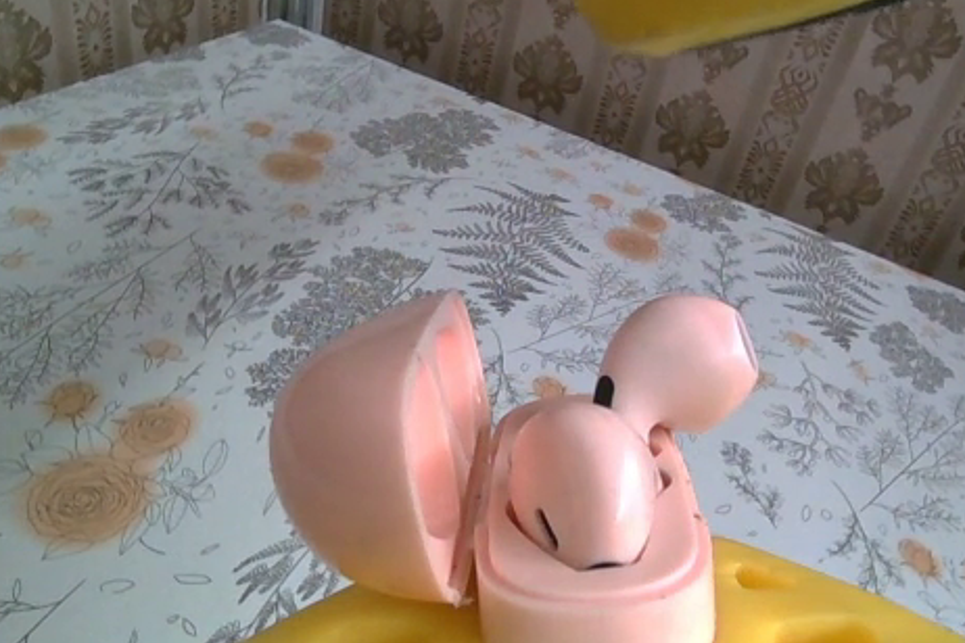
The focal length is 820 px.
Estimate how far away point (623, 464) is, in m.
0.067
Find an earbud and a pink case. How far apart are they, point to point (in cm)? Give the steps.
Earbud: pixel (581, 470), depth ≈ 6.5 cm
Pink case: pixel (391, 466), depth ≈ 6.1 cm
Gap across the image ≈ 1.4 cm
Depth gap = 6.5 - 6.1 = 0.4 cm
Total distance = √(gap across the image² + depth gap²) = √(1.4² + 0.4²) = 1.5 cm
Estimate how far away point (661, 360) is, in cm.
8.5
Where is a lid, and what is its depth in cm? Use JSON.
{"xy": [381, 420], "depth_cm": 6.3}
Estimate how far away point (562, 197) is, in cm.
60.8
